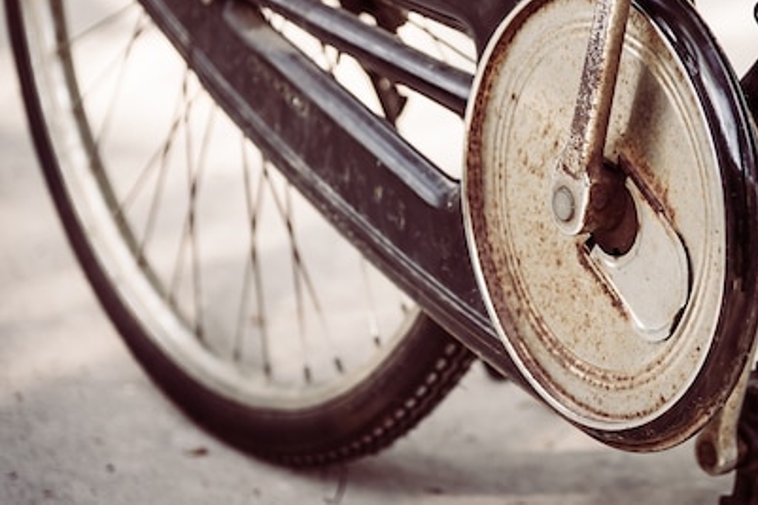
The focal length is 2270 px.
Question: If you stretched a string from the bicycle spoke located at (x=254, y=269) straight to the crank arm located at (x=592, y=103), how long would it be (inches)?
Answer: 23.0 in

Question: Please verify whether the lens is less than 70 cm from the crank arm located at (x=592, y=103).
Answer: No

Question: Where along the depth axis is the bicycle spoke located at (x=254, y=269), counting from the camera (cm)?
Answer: 148.2 cm

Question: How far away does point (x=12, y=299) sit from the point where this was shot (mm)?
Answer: 1551 mm

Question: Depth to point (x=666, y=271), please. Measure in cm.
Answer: 97.5 cm

